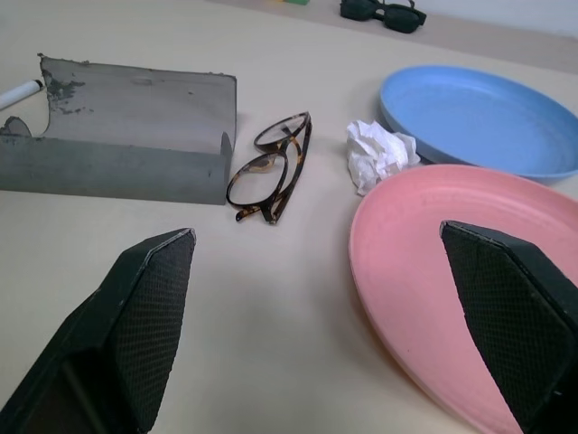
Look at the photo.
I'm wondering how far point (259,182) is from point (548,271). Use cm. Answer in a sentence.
The vector from point (548,271) to point (259,182) has a length of 21.1 cm.
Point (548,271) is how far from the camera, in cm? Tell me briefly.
Looking through the camera, point (548,271) is about 6.6 cm away.
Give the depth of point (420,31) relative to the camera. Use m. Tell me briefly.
In camera coordinates, point (420,31) has a depth of 0.580 m.
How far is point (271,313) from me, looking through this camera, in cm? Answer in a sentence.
Seen from the camera, point (271,313) lies at a depth of 18.8 cm.
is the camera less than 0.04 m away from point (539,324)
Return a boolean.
False
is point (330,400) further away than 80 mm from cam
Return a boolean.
True
